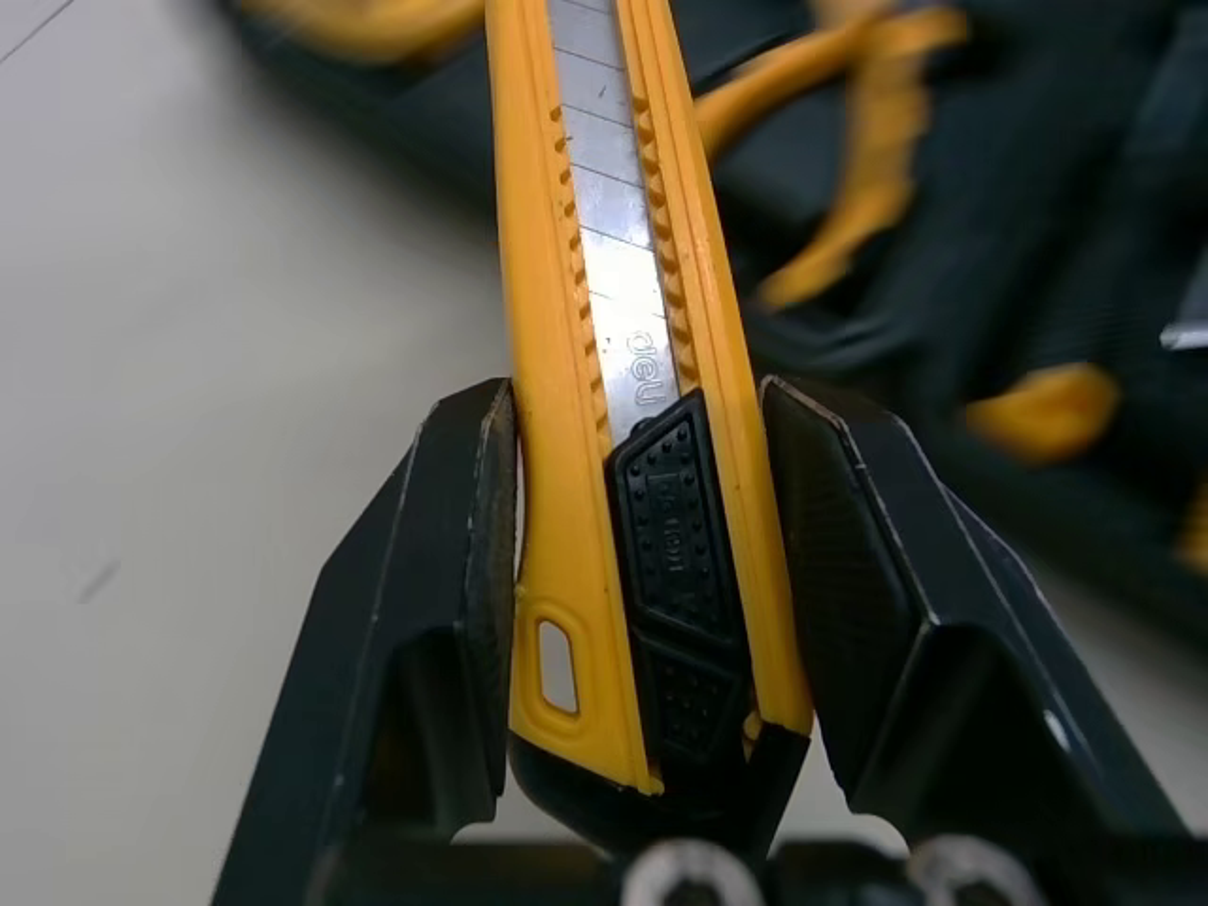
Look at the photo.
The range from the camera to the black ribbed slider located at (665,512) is 91 millimetres.
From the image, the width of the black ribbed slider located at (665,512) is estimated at 13 millimetres.
